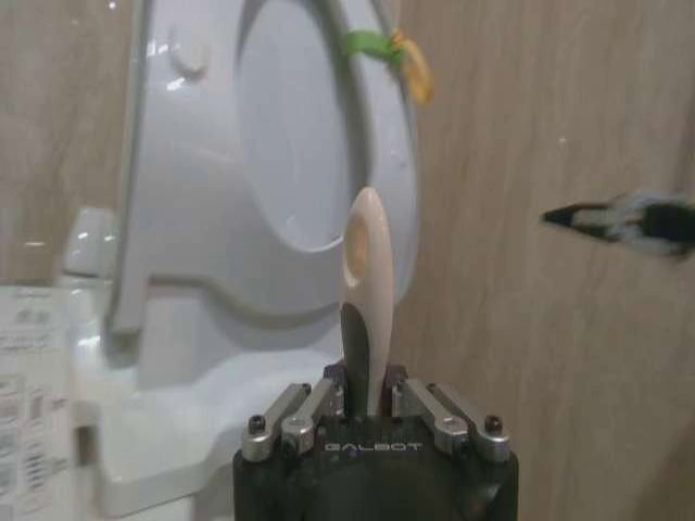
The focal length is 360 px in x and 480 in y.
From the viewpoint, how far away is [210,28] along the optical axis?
341 mm

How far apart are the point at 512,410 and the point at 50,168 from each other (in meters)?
0.871

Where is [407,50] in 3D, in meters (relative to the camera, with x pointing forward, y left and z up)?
(0.521, -0.083, 0.239)

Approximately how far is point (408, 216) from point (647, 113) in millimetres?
444

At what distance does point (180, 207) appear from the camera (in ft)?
1.069

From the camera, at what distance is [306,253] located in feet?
1.387

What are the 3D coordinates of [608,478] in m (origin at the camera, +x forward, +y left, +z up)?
(0.598, -0.437, -0.271)

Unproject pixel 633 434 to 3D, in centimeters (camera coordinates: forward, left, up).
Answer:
(57.6, -46.3, -20.8)

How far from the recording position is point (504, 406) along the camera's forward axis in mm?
723

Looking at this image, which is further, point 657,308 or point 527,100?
point 527,100

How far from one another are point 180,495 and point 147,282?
151 millimetres

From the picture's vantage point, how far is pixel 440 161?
2.799 ft

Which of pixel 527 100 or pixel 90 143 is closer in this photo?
pixel 90 143

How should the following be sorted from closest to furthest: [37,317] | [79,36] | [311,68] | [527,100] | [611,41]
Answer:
[37,317] < [311,68] < [79,36] < [611,41] < [527,100]

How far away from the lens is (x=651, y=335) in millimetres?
566

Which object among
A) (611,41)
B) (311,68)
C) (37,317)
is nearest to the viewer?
(37,317)

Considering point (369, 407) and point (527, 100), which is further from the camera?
point (527, 100)

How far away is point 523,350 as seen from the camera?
2.281 ft

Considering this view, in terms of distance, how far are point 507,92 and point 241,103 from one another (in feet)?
1.901

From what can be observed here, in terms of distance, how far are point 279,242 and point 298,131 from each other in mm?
144

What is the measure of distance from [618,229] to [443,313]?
1.694 ft

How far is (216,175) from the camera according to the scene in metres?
0.339

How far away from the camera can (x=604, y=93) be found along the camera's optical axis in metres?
0.633
